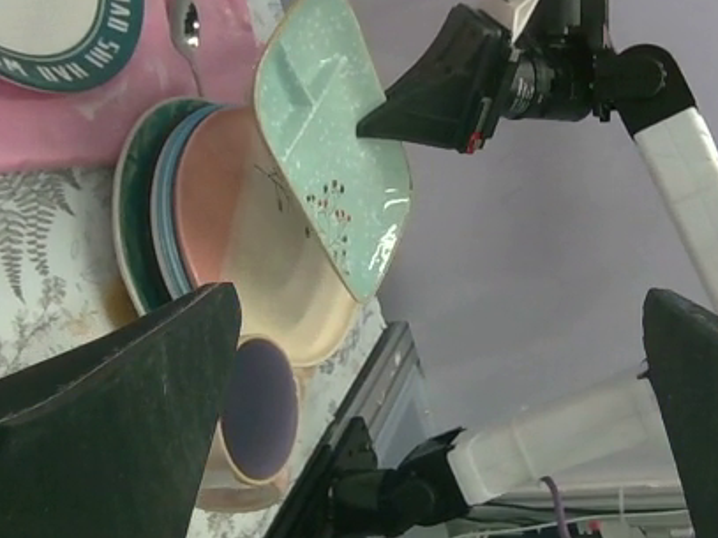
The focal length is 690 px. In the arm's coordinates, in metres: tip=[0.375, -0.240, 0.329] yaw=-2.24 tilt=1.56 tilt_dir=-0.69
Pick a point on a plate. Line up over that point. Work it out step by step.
Plate: pixel (314, 78)
Where the gripper would land: left of the picture
Offset right in the picture: about 0.138 m
Offset up in the picture: about 0.284 m
Picture right, in the arm's axes = (cos(yaw), sin(yaw)) = (cos(-2.24), sin(-2.24)) = (-0.620, -0.784)
Picture up, in the arm's axes = (-sin(yaw), cos(yaw)) = (0.784, -0.620)
Move = offset right * picture right + offset up * picture up = 0.138 * (-0.620, -0.784) + 0.284 * (0.784, -0.620) = (0.137, -0.284) m
Target = tip + move = (0.375, -0.240) + (0.137, -0.284) = (0.512, -0.524) m
Distance to move = sqrt(0.137^2 + (-0.284)^2) = 0.315 m
Lined up already (within 0.02 m)? 0.315 >= 0.02, so no
